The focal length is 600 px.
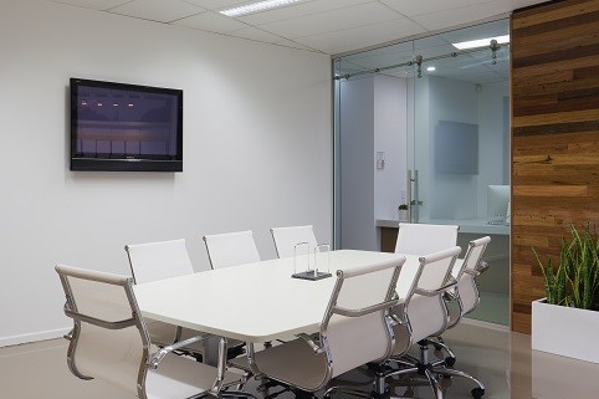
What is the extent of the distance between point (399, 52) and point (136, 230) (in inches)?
144

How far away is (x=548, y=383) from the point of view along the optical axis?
4499mm

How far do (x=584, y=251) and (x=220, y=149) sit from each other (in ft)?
11.6

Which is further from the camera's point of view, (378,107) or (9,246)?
(378,107)

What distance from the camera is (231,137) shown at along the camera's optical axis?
6641 mm

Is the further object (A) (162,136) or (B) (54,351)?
(A) (162,136)

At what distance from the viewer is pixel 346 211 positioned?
789cm

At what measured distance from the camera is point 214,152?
6451 millimetres

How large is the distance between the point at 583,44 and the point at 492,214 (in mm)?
1761

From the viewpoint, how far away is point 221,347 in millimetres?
2536

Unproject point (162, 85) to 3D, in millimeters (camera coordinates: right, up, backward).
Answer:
(-1403, 1165, -5909)

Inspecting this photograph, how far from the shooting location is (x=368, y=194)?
7.59 m

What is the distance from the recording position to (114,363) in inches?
94.5

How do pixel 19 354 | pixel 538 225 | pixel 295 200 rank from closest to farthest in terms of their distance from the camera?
pixel 19 354, pixel 538 225, pixel 295 200

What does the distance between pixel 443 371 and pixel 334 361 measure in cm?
192

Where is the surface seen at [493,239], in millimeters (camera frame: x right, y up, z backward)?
(1888, -388, -6266)

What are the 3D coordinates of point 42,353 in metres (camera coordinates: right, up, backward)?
(-2.10, -1.27, -4.68)

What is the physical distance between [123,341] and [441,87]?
17.3 ft

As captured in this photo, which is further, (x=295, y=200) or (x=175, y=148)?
(x=295, y=200)

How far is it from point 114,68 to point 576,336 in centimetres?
458

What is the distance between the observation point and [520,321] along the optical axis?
593 cm

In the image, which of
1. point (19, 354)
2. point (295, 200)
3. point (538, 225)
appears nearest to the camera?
point (19, 354)

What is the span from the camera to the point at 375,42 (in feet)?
23.5
